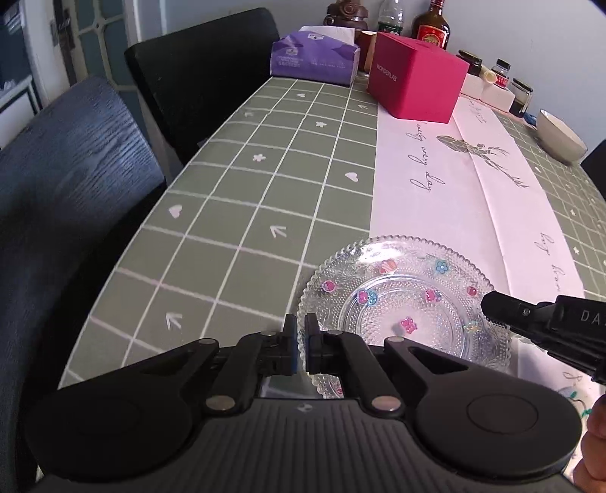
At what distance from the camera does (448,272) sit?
203 mm

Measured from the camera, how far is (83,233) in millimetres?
196

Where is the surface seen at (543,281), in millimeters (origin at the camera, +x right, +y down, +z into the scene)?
(254, 30, 220)

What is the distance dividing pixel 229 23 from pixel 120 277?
0.45 meters

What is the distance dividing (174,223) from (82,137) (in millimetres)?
123

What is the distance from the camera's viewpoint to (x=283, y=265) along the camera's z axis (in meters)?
0.21

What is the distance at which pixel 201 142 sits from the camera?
0.34 metres

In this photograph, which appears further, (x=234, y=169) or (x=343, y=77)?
(x=343, y=77)

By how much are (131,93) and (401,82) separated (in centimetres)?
118.4

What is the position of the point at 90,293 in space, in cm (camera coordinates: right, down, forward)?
(-19.9, 3.7, 20.7)

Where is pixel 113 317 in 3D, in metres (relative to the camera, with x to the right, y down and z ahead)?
(-0.143, 0.047, 0.173)

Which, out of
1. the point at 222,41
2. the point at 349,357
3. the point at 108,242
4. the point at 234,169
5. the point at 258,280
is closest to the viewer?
the point at 349,357

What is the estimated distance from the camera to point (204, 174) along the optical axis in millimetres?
269

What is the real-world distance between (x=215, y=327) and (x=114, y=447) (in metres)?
0.14

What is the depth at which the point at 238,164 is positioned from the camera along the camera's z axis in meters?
0.28

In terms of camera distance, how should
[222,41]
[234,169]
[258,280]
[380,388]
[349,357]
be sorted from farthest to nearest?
[222,41] → [234,169] → [258,280] → [349,357] → [380,388]

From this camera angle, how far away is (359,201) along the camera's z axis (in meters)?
0.26

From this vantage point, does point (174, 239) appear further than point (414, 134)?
No

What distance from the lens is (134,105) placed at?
3.247 feet

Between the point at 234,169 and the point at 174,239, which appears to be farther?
the point at 234,169

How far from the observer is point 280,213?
24.2 centimetres

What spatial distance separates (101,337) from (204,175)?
7.21 inches

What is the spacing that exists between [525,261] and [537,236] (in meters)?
0.06
